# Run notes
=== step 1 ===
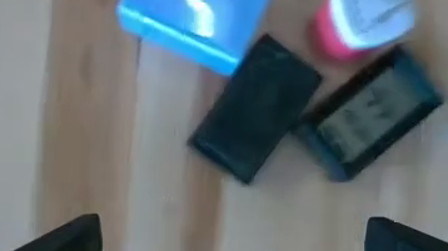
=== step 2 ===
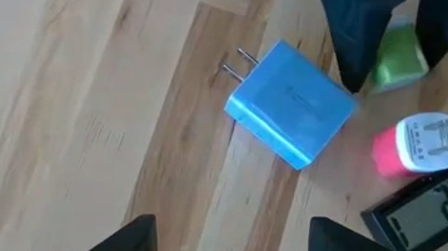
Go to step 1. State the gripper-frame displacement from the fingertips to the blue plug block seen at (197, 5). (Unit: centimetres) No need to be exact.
left: 1, then up: 6, then forward: 8
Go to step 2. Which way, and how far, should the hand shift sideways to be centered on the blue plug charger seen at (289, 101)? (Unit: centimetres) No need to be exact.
right: 4
